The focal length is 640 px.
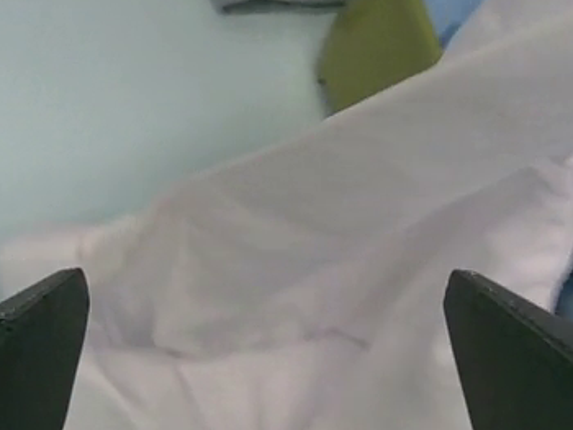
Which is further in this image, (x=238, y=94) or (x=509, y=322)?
(x=238, y=94)

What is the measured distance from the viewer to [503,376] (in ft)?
0.390

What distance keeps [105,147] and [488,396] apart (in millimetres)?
404

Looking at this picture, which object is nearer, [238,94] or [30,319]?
[30,319]

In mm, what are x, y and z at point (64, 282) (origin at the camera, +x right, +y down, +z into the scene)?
(-48, 14, 139)

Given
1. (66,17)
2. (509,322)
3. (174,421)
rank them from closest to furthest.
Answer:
(509,322) → (174,421) → (66,17)

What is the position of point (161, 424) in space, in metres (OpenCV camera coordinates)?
(-0.078, 0.129, 0.402)

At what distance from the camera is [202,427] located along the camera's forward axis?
0.407 m

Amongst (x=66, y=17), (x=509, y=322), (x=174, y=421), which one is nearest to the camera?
(x=509, y=322)

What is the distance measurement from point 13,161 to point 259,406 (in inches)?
9.31

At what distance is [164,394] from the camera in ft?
1.330

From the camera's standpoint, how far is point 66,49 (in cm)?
49.7

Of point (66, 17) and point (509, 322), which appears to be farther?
point (66, 17)

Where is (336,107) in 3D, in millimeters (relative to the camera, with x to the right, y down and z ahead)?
(40, -91, 550)

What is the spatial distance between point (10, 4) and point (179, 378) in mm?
312

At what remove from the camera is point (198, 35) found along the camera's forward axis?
0.558m

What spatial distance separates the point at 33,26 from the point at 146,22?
92 millimetres

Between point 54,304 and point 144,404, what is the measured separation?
29.1cm

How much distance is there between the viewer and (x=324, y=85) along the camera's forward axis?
59.2 centimetres

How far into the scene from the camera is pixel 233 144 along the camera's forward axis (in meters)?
0.531

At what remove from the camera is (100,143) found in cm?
48.0

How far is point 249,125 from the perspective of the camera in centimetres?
54.5
